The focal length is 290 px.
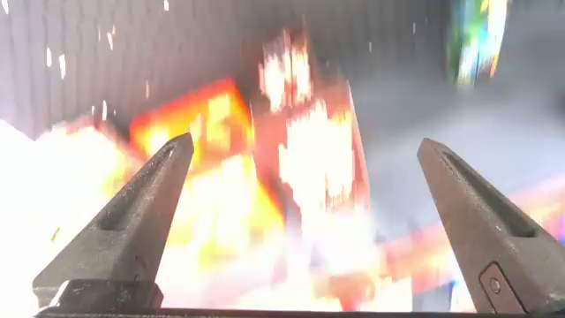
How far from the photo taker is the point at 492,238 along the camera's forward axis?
3.03 inches

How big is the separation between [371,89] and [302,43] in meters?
0.139

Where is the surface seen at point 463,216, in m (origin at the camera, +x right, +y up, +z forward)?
(0.058, -0.017, 0.090)

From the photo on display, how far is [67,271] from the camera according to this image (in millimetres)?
64

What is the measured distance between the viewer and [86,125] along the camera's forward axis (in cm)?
36.9

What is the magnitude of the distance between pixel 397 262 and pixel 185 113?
323mm

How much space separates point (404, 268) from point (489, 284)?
26.7 cm

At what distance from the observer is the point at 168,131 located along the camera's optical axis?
0.386 m

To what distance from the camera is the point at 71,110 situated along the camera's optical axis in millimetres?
355

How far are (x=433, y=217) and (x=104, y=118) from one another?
0.428m

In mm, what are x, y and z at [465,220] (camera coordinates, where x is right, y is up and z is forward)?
(58, -18, 89)

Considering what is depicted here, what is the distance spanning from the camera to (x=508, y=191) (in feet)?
1.084

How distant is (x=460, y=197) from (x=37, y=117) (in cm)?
44.4

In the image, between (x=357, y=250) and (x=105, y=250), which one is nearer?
(x=105, y=250)

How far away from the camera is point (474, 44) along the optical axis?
384mm

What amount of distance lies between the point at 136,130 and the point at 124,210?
35.1 cm

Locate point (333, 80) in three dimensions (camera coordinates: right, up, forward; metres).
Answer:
(0.077, 0.122, 0.424)

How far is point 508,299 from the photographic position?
0.236ft

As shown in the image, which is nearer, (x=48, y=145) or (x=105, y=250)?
(x=105, y=250)

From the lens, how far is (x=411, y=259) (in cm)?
32.2
